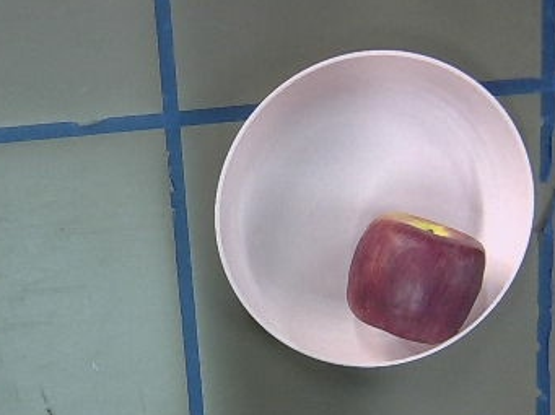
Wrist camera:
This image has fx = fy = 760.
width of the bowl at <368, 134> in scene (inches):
8
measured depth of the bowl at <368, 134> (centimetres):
48
